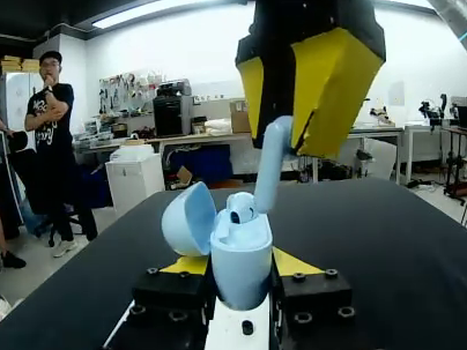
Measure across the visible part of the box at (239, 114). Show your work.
Real size ≈ 31.7 cm
Edge pixels: (238, 101), (241, 132)
Apparent size = √((241 − 238)² + (132 − 101)²) = 31 px
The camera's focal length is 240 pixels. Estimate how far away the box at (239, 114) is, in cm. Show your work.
Distance = focal length × real size / apparent size = 240 × 31.7 / 31 = 245.4 cm
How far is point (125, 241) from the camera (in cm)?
39.4
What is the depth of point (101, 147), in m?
2.667
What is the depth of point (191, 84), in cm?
301.3
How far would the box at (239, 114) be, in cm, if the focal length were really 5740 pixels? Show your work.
Distance = focal length × real size / apparent size = 5740 × 31.7 / 31 = 5869.6 cm
